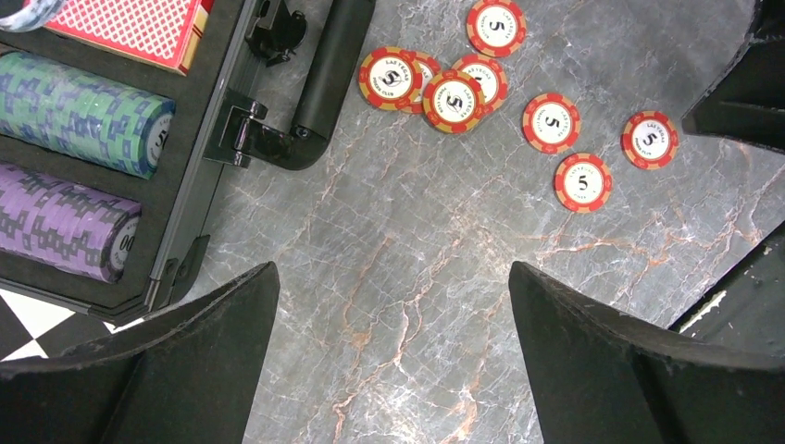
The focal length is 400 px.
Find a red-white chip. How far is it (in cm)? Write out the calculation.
Position in the image: (489, 25)
Opposite edges: (467, 28), (526, 28)
Size in the image = 526 − 467 = 59 px
True size ≈ 3.9 cm
Distance from the camera = focal length × true size / size in the image = 400 × 3.9 / 59 = 26.4 cm
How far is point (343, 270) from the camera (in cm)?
25.4
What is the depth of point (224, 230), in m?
0.247
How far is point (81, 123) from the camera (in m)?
0.170
